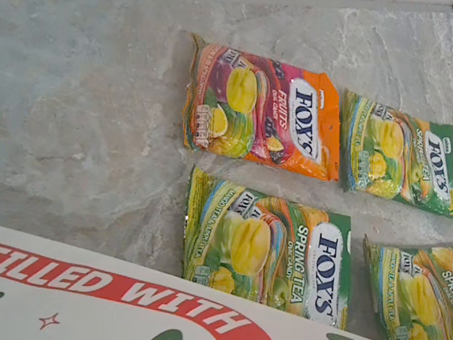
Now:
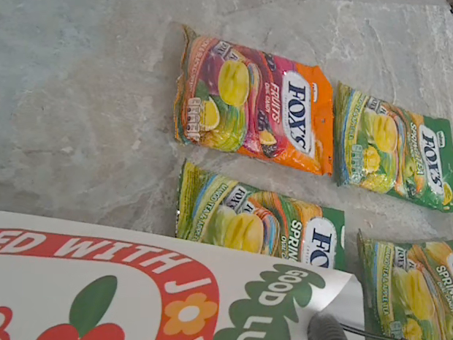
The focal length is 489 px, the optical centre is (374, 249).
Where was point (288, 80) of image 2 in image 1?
[296, 87]
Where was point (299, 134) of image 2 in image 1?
[306, 141]
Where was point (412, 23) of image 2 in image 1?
[418, 30]
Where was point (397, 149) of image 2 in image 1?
[403, 155]
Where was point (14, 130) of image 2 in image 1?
[27, 137]
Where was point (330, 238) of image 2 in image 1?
[336, 243]
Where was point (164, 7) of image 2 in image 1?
[173, 16]
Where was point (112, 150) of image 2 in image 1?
[123, 156]
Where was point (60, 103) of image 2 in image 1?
[72, 110]
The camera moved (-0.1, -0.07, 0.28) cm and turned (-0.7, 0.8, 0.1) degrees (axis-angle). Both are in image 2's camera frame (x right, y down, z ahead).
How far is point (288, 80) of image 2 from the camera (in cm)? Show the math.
Same point in image 1: (296, 87)
Lens distortion: small, but non-square pixels can throw off triangulation
Depth: about 53.9 cm
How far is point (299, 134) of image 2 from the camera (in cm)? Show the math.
Same point in image 1: (306, 141)
Lens distortion: small, but non-square pixels can throw off triangulation
Depth: about 52.8 cm
